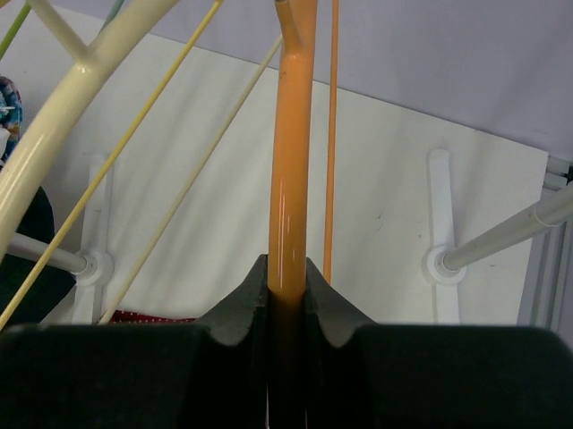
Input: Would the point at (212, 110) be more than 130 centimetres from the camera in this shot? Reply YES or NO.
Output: NO
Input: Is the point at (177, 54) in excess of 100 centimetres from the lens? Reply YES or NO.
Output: NO
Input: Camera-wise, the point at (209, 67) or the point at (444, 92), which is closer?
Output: the point at (444, 92)
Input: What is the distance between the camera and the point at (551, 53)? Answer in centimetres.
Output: 41 centimetres
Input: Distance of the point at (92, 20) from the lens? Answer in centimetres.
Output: 68 centimetres
